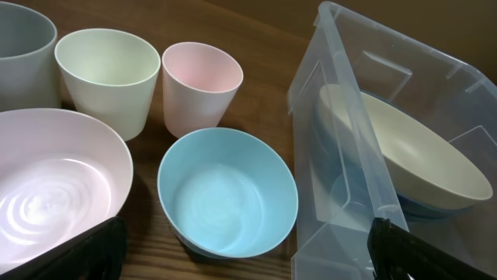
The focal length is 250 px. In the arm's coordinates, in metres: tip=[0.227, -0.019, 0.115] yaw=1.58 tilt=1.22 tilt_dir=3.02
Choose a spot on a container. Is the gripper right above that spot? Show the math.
Container: at (363, 57)
Going straight down, the gripper lands: below the image
Gap right in the image ≈ 0.190 m
Gap up in the image ≈ 0.298 m
Image right, in the arm's axes = (cos(yaw), sin(yaw)) = (cos(1.58), sin(1.58)) = (-0.009, 1.000)
Image up, in the arm's axes = (-sin(yaw), cos(yaw)) = (-1.000, -0.009)
Move = gap right · image right + gap up · image up = 0.190 · (-0.009, 1.000) + 0.298 · (-1.000, -0.009) = (-0.300, 0.187) m
New position = tip + move = (0.227, -0.019) + (-0.300, 0.187) = (-0.073, 0.168) m
Length of the move = √((-0.300)² + 0.187²) = 0.354 m
Lined up (within 0.02 m)? 0.354 ≥ 0.02, so no
